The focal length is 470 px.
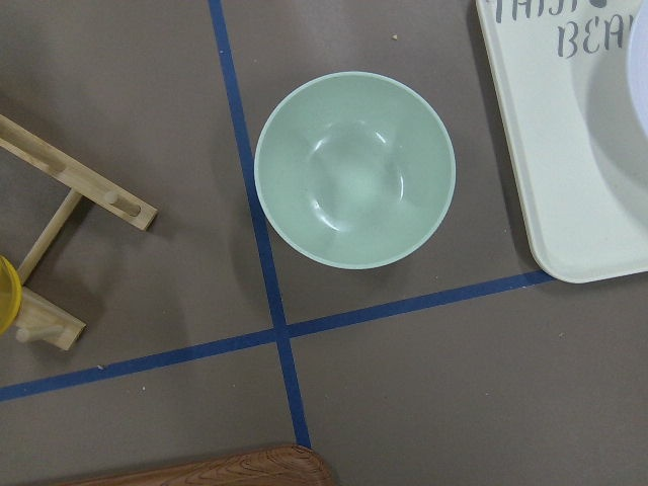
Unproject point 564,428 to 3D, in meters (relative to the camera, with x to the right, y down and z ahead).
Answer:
(0.182, 0.139, 0.355)

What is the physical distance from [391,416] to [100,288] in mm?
240

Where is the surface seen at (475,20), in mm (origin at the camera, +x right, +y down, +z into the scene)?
(124, -184, 384)

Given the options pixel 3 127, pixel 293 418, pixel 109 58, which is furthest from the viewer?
pixel 109 58

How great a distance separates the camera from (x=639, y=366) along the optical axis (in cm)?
36.1

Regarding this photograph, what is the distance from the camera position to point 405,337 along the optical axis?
0.359 meters

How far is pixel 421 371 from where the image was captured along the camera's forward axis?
14.05 inches

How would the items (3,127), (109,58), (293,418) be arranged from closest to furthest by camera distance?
1. (3,127)
2. (293,418)
3. (109,58)

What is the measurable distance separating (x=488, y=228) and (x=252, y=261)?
7.31 inches

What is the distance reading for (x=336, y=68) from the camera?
378mm

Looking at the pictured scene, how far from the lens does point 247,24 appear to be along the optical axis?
1.246 feet

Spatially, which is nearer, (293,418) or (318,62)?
(293,418)

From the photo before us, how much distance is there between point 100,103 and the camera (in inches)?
14.57

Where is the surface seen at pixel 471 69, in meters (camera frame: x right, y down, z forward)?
(0.119, -0.142, 0.380)

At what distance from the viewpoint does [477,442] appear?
353 mm

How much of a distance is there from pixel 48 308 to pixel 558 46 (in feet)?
1.456

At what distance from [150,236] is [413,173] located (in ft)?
0.672

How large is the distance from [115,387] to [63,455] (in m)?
0.061

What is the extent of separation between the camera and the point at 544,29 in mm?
383

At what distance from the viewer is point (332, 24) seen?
0.381 meters

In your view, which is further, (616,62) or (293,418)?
(616,62)

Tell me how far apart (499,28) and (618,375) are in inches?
11.39

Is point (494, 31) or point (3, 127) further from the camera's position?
point (494, 31)
